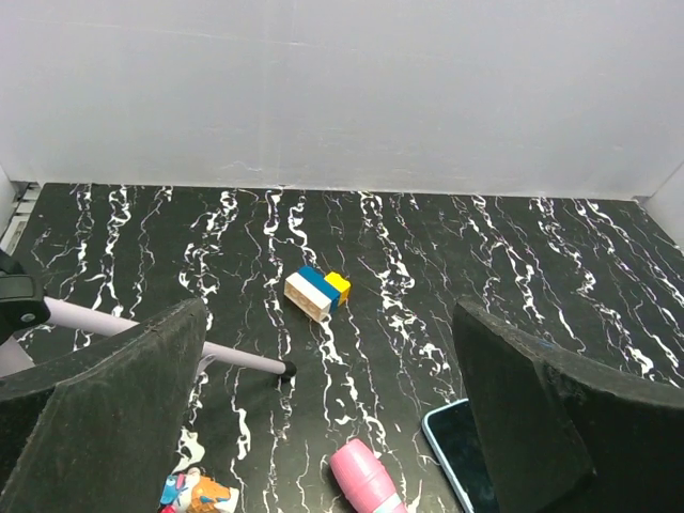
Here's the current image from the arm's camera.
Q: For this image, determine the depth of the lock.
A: I can't tell, because I don't see any lock.
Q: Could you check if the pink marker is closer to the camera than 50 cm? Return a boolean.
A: true
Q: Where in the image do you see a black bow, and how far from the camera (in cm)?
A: I can't find the black bow in this picture.
